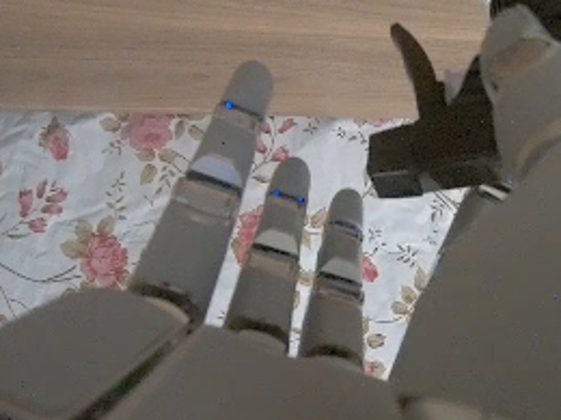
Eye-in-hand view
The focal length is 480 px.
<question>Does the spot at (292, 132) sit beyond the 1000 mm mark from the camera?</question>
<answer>no</answer>
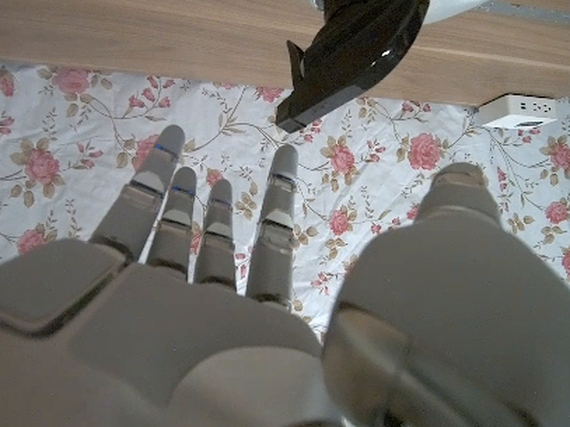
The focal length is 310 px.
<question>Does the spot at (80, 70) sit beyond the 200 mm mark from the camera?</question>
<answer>yes</answer>
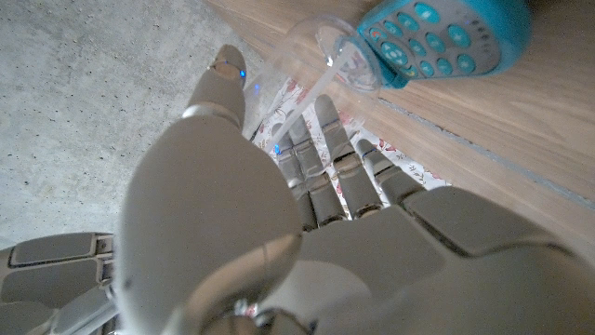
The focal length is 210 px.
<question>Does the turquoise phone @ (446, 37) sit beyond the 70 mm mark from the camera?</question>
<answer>yes</answer>
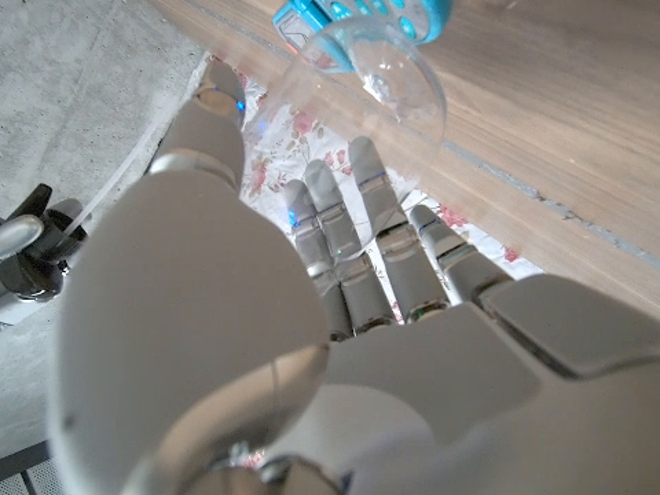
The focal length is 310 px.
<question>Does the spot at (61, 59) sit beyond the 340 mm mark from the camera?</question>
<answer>yes</answer>
